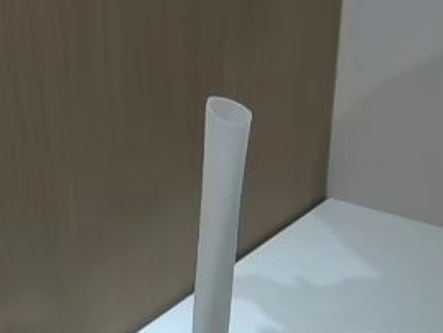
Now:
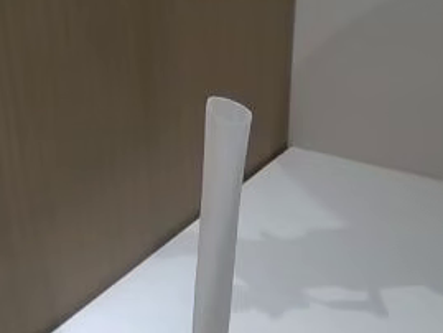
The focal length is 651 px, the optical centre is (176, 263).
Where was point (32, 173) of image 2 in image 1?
[84, 212]
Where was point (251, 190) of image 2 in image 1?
[290, 237]
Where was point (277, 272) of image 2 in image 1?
[311, 317]
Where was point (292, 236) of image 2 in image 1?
[327, 283]
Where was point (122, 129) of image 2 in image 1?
[169, 175]
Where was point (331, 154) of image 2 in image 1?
[369, 206]
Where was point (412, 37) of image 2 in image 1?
out of view
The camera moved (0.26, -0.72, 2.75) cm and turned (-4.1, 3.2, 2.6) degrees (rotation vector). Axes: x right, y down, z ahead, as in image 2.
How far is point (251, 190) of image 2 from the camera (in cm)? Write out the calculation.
Same point in image 1: (290, 237)
Lens distortion: small
With the camera's turn undone = (290, 237) rotated by (4.1, -3.2, -2.6) degrees = (251, 186)
Shift in y = 186 - 190 = -4 px, too small to triangulate
Depth by eye ≈ 75.3 cm
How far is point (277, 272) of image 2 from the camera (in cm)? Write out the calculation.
Same point in image 1: (311, 317)
Lens distortion: small
With the camera's turn undone = (311, 317) rotated by (4.1, -3.2, -2.6) degrees = (274, 265)
Shift in y = 265 - 272 = -7 px, too small to triangulate
Depth by eye ≈ 61.2 cm
